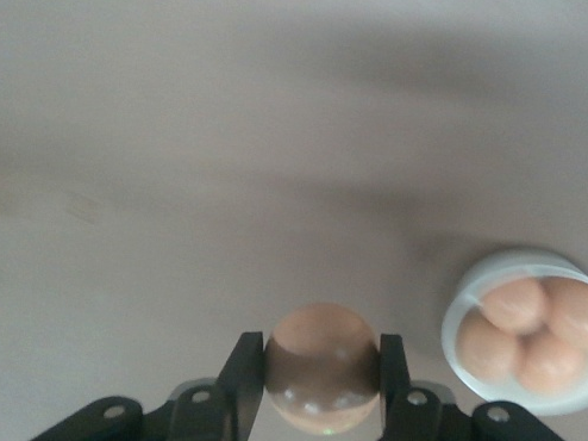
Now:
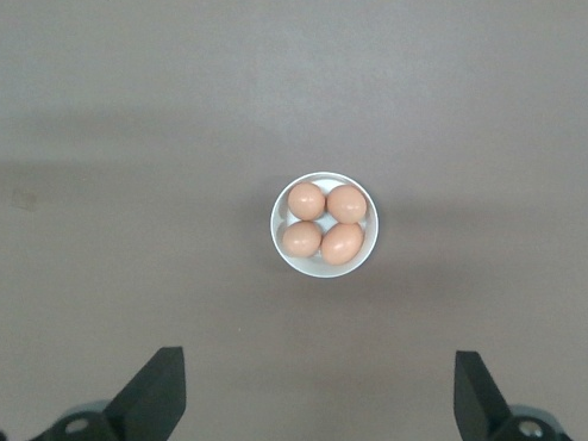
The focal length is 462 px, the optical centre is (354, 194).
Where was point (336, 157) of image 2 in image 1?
[564, 220]
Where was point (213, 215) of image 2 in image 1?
[346, 270]
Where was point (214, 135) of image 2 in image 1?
[365, 155]
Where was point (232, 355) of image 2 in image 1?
[347, 435]
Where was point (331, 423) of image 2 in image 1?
out of view
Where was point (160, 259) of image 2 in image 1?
[261, 311]
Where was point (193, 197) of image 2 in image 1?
[319, 241]
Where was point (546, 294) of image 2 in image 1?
out of view
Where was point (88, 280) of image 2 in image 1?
[164, 318]
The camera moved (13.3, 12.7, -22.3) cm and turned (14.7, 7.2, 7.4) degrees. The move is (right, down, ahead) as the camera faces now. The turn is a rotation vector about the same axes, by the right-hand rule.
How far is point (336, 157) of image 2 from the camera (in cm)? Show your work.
Same point in image 1: (564, 220)
Lens distortion: small
With the camera's turn undone = (564, 220) rotated by (-14.7, -7.2, -7.4) degrees = (513, 315)
Shift in x = 513 - 336 = 177 px
Pixels from centre = 513 - 354 = 159 px
Depth = (focal length * move right - pixels from centre * move ahead) / shift = (462 * 13.3 - 159 * (-22.3)) / 177 = (6144.6 - (-3545.7)) / 177 = 9690.3 / 177 = 54.7 cm
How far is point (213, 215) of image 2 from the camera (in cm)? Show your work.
Same point in image 1: (346, 270)
Lens distortion: small
With the camera's turn undone = (346, 270) rotated by (-14.7, -7.2, -7.4) degrees = (303, 406)
Shift in y = 406 - 215 = 191 px
Pixels from centre = 406 - 194 = 212 px
Depth = (focal length * move down - pixels from centre * move ahead) / shift = (462 * 12.7 - 212 * (-22.3)) / 191 = (5867.4 - (-4727.6)) / 191 = 10595 / 191 = 55.5 cm
